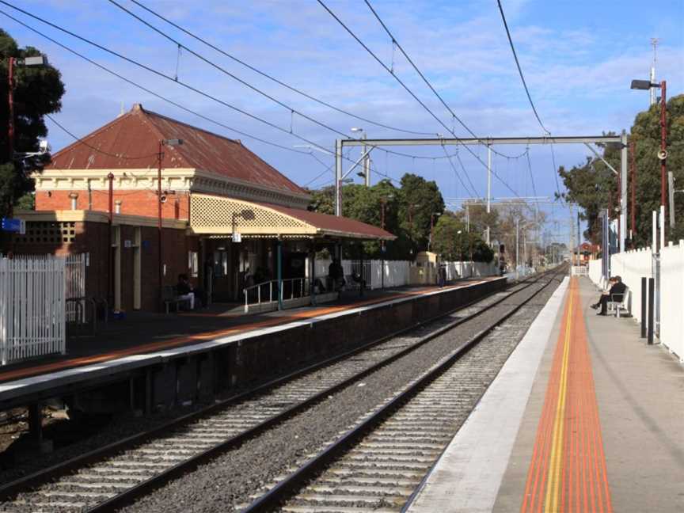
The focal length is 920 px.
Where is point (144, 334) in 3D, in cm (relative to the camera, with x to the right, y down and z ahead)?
(-432, 171, 2020)

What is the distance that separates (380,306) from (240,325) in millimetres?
6597

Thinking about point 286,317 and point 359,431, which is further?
point 286,317

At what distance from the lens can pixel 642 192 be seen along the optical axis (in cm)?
6938

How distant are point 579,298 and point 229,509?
3947 centimetres

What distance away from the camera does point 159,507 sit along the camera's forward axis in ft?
25.5

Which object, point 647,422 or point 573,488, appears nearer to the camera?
point 573,488

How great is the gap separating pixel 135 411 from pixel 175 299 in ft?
52.5

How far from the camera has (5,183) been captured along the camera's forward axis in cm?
2231

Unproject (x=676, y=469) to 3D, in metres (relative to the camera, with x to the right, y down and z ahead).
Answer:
(3.07, 1.95, 8.46)

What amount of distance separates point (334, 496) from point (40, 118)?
19.9 m

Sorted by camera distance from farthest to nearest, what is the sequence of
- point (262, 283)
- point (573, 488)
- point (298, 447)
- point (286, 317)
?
point (262, 283)
point (286, 317)
point (298, 447)
point (573, 488)

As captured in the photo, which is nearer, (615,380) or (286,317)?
(615,380)

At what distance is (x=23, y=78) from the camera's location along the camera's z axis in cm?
2378

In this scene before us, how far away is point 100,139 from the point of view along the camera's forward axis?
38.0m

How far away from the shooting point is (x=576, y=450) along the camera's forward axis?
916 cm

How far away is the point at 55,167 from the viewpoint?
118 feet

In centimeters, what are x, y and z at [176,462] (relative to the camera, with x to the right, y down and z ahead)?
(-174, 217, 971)

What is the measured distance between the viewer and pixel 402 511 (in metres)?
7.11

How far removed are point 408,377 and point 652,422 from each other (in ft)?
22.2

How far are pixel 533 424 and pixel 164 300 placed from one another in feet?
64.8

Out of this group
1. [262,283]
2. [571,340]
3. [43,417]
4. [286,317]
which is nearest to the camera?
[43,417]

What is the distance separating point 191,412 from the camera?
13.5m
